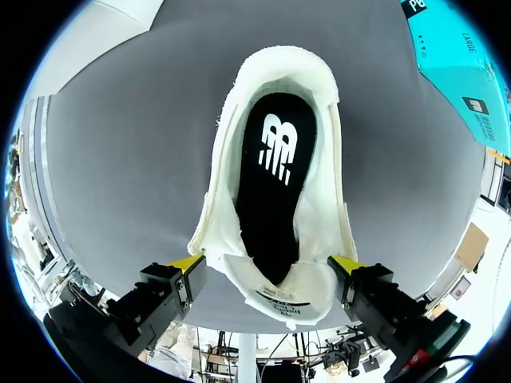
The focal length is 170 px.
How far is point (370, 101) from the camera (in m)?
0.151
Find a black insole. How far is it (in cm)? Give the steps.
Pixel: (275, 183)
Opposite edges: (239, 182), (301, 191)
Size in the image = sqrt((301 - 239)^2 + (191 - 182)^2) = 63 px
True size: about 5.6 cm
Distance from the camera = focal length * true size / size in the image = 170 * 5.6 / 63 = 15.1 cm
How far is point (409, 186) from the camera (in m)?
0.198
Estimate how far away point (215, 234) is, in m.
0.109
